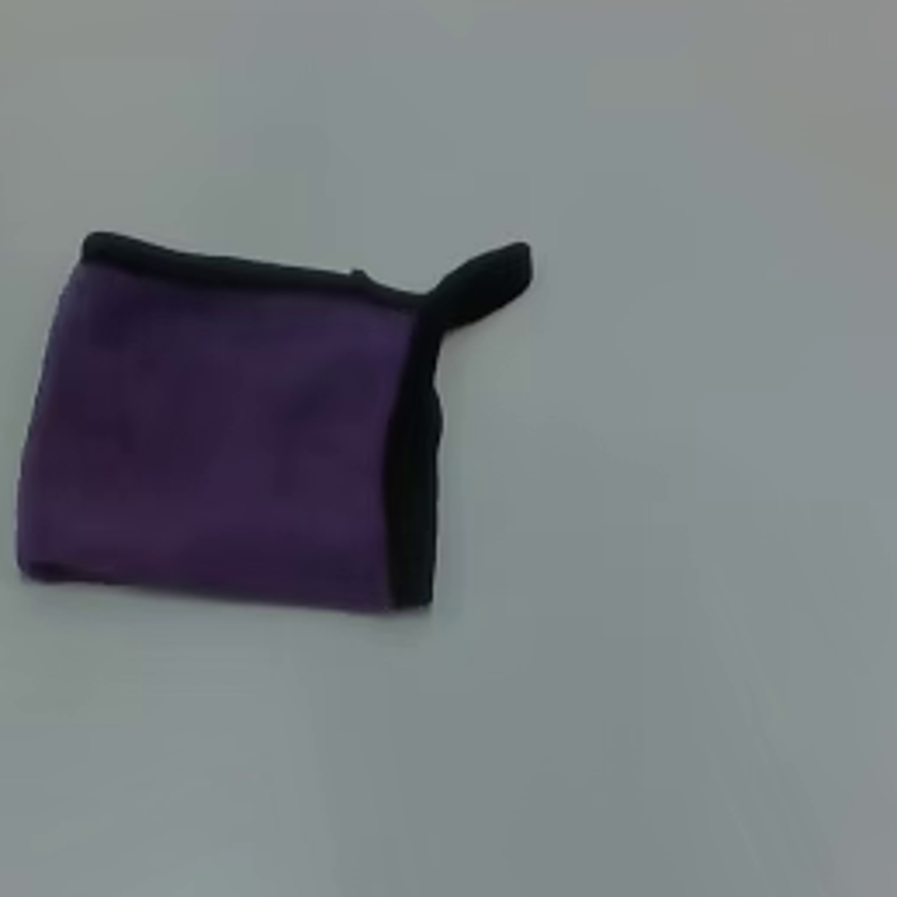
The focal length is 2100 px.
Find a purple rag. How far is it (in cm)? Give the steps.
Pixel: (233, 427)
Edge pixels: (41, 388), (440, 428)
Apparent size = √((440 − 41)² + (428 − 388)²) = 401 px
True size ≈ 11.3 cm
Depth = focal length × true size ÷ apparent size = 2100 × 11.3 ÷ 401 = 59.2 cm
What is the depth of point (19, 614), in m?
0.569
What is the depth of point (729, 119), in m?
0.668
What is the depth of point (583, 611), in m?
0.570
